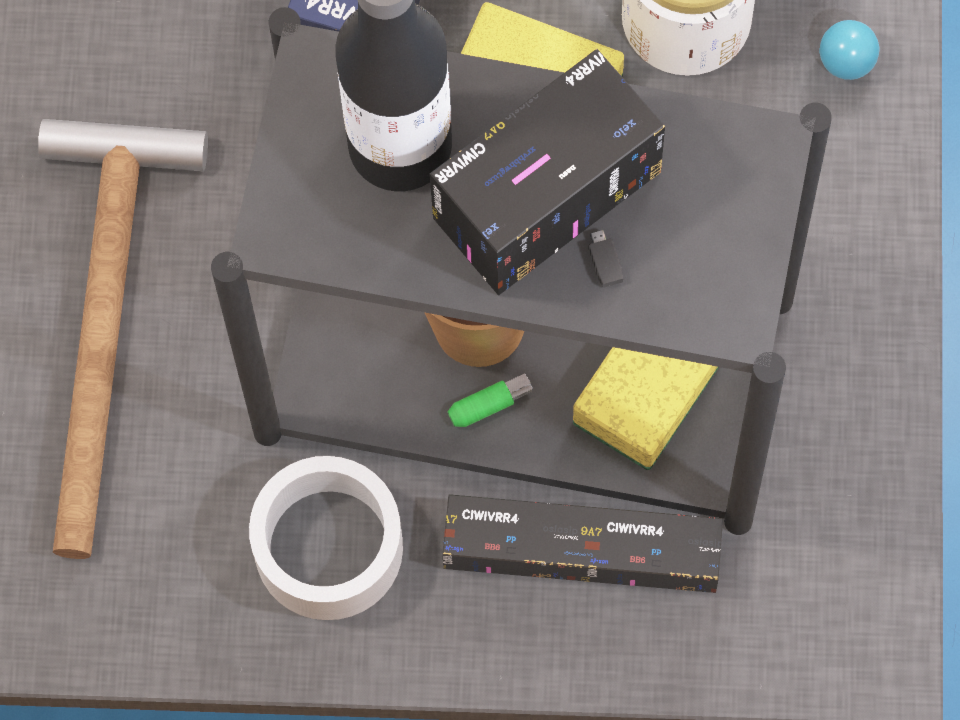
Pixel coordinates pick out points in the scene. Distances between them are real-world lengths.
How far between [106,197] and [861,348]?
0.508m

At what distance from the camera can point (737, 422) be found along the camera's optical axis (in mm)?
2351

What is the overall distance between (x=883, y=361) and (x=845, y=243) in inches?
3.36

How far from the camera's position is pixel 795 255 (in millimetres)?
2280

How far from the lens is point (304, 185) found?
2.072 m

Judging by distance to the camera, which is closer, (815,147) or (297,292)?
(815,147)

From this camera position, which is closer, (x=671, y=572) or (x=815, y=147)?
(x=815, y=147)

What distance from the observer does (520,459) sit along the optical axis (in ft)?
7.694

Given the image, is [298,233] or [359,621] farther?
[359,621]

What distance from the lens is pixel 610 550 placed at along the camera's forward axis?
2305mm

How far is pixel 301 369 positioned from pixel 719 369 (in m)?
0.273

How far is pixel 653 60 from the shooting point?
242.9 centimetres

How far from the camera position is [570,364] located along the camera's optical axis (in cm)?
236.4

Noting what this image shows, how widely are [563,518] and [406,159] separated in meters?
0.372

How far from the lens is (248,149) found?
2.431 metres

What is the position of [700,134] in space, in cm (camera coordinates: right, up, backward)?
(12.7, 12.9, -207.8)

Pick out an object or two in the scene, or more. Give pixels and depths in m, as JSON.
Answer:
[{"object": "plug", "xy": [488, 401], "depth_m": 2.344}]

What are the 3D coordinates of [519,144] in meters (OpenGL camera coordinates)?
(0.022, 0.119, -1.998)
